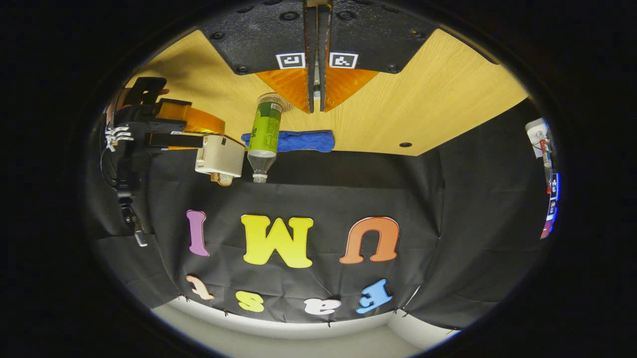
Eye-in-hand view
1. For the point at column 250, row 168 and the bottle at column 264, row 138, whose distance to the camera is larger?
point at column 250, row 168
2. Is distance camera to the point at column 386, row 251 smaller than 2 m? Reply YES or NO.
YES
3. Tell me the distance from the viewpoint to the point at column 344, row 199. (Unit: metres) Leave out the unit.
0.724
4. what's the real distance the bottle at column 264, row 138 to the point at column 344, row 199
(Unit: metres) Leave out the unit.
0.536
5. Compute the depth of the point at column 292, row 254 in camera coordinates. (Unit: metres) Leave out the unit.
0.701
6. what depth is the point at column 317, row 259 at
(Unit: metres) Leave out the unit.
0.716
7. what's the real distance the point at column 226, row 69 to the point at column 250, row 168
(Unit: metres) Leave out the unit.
0.577
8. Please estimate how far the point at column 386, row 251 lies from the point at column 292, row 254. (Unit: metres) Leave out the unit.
0.513
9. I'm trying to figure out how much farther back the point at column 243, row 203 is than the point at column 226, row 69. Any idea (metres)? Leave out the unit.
0.506
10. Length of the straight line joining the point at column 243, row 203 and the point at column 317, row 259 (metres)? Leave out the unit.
0.493
